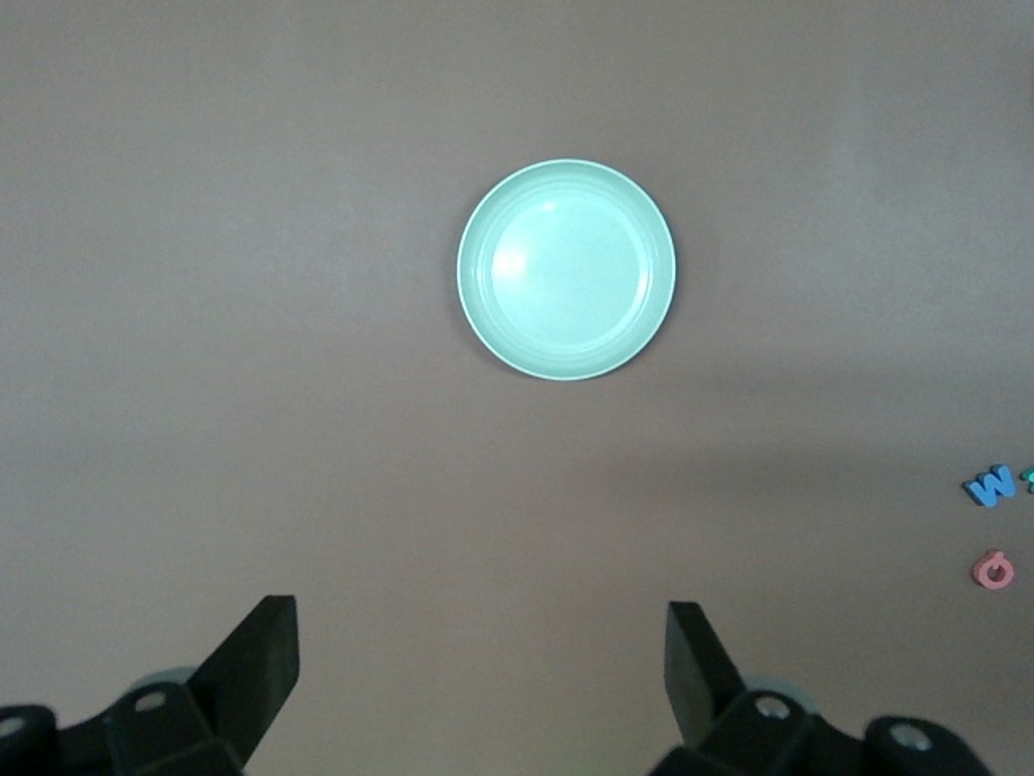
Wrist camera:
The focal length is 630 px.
Input: what depth is the mint plate at
Output: about 0.59 meters
Input: Is the breadth of the mint plate smaller than 0.1 meters?
Output: nope
